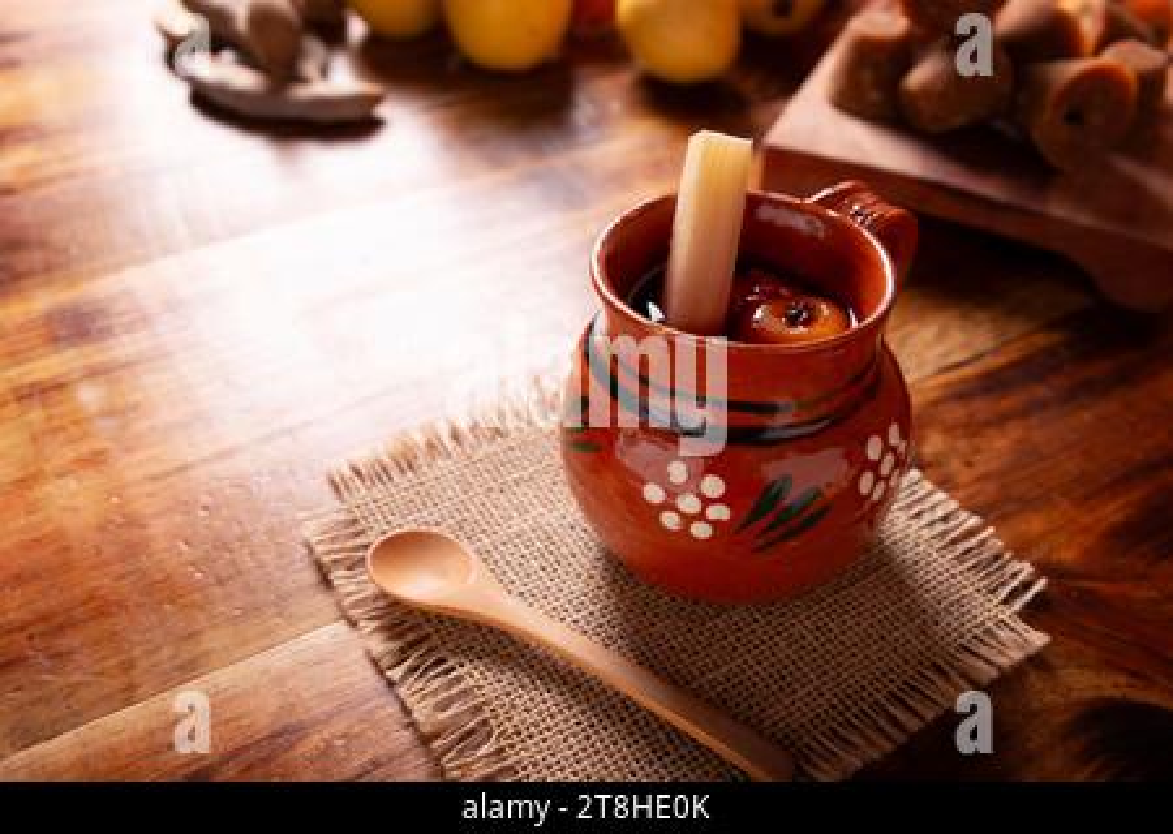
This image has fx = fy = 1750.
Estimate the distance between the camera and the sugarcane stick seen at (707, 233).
449mm
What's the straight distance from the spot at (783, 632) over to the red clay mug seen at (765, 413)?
76mm
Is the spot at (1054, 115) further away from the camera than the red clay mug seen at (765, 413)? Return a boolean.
True
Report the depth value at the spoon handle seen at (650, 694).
459mm
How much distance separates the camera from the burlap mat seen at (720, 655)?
478mm
